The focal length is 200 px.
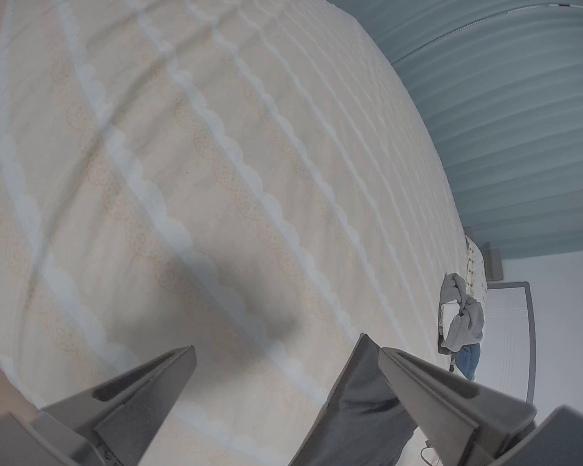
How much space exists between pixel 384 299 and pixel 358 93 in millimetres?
389

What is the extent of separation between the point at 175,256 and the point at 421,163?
0.690m

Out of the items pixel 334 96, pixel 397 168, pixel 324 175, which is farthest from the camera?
pixel 397 168

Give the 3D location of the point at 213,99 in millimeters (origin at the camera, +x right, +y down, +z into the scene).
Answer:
(-67, -120, 153)

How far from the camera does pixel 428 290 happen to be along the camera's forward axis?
39.5 cm

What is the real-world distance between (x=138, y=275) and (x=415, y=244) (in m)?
0.442

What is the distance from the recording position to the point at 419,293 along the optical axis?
35.0 cm

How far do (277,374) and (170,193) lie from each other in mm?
158

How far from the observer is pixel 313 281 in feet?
0.594

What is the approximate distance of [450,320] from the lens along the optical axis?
1.355 feet

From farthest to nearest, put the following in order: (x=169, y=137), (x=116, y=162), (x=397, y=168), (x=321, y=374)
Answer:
(x=397, y=168) > (x=321, y=374) > (x=169, y=137) > (x=116, y=162)

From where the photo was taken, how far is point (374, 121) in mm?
364

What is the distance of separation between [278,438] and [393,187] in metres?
0.399

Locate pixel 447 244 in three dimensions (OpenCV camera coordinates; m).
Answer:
(0.572, 0.028, 0.621)

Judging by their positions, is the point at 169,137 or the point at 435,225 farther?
the point at 435,225

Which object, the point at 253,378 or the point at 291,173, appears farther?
the point at 291,173

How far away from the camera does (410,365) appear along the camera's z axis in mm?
64

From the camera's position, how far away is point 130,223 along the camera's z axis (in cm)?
9.9

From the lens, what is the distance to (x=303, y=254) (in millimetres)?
180

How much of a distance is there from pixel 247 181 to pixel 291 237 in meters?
0.060

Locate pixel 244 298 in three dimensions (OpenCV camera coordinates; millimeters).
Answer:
(-34, 47, 136)

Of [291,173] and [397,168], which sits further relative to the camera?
[397,168]

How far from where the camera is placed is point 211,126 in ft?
0.484
